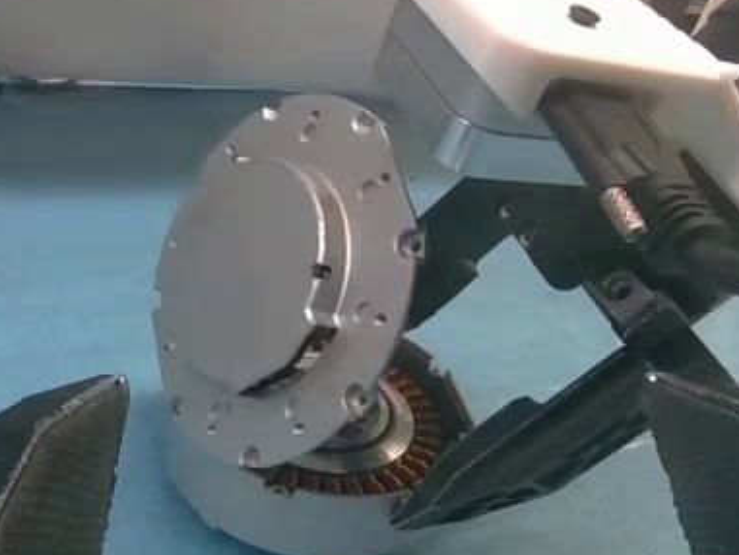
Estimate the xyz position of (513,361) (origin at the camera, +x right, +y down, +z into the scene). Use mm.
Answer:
(63, 39, 343)

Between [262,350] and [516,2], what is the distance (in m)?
0.09

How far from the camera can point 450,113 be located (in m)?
0.14

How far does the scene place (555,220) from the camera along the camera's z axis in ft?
0.57

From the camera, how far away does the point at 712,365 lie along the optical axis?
148 mm

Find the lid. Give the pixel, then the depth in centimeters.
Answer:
[284,299], 17.2 centimeters

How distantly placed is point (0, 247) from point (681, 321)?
30.3 cm

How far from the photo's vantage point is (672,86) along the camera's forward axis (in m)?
0.15

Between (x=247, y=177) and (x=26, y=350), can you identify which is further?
(x=26, y=350)

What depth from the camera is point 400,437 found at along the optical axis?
0.722 ft

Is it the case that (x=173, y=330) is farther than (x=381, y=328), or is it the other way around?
(x=173, y=330)

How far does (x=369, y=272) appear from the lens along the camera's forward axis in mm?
167

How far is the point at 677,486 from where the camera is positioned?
0.09 m

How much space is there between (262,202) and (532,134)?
0.214 ft

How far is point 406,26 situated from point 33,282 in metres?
0.24

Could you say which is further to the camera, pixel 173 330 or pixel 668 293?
pixel 173 330

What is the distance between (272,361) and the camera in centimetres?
17.3

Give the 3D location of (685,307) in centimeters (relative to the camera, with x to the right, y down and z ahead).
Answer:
(6.2, 0.6, 15.5)
